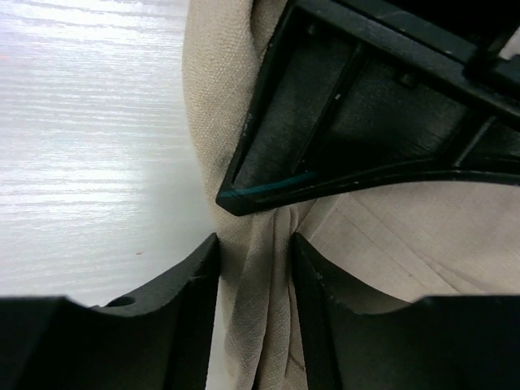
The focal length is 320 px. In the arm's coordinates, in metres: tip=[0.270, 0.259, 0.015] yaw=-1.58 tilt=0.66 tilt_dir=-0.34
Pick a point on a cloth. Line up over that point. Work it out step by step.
Cloth: at (414, 240)
Going straight down, the gripper lands at: (254, 240)
Gap right in the image ≈ 0.085 m
Gap up in the image ≈ -0.007 m
Image right, in the arm's axes = (cos(yaw), sin(yaw)) = (cos(-1.58), sin(-1.58)) = (-0.009, -1.000)
Image up, in the arm's axes = (-sin(yaw), cos(yaw)) = (1.000, -0.009)
Move = gap right × image right + gap up × image up = 0.085 × (-0.009, -1.000) + (-0.007) × (1.000, -0.009) = (-0.008, -0.085) m
Target = tip + move = (0.270, 0.259) + (-0.008, -0.085) = (0.262, 0.174) m
Distance to move = √((-0.008)² + (-0.085)²) = 0.085 m
Lined up already (within 0.02 m)? 0.085 ≥ 0.02, so no
